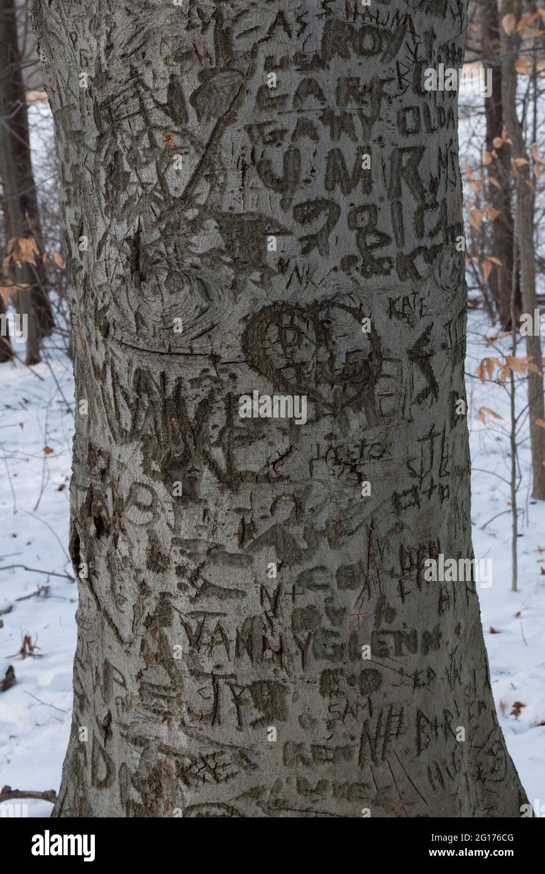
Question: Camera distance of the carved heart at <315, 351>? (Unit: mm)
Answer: 1559 millimeters

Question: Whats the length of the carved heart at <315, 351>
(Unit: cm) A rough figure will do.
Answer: 19 centimeters

